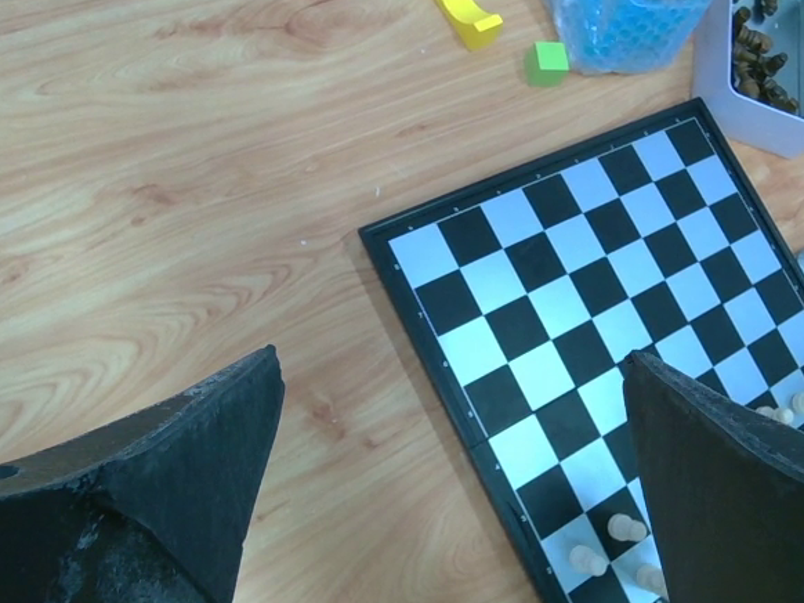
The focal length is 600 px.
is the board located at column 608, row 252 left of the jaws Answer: no
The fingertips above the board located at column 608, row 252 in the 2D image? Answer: no
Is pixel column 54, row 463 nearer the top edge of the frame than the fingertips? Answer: no
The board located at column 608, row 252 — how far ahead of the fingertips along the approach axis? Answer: 0.218 m
